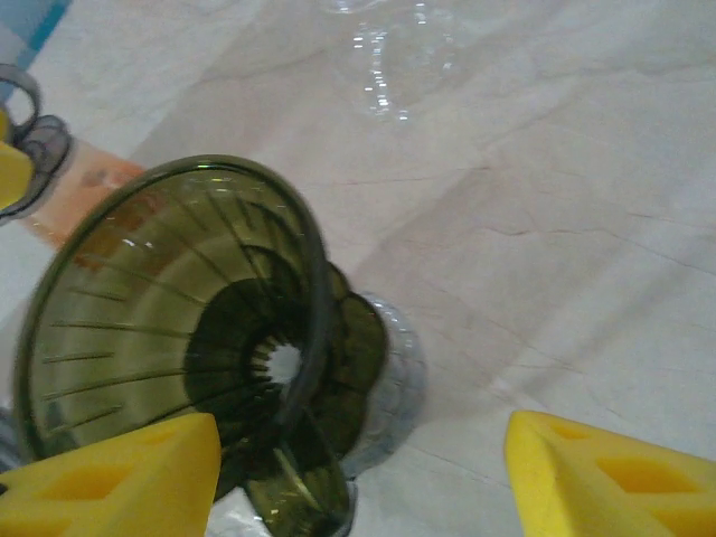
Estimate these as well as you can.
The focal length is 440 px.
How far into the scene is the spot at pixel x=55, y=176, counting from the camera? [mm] 308 mm
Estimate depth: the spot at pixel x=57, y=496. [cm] 6.6 cm
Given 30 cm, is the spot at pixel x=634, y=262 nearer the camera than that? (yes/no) yes
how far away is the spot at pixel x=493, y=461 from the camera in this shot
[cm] 23.4 cm
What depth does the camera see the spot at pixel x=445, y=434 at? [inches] 9.7 in
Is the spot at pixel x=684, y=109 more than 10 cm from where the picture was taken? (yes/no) yes
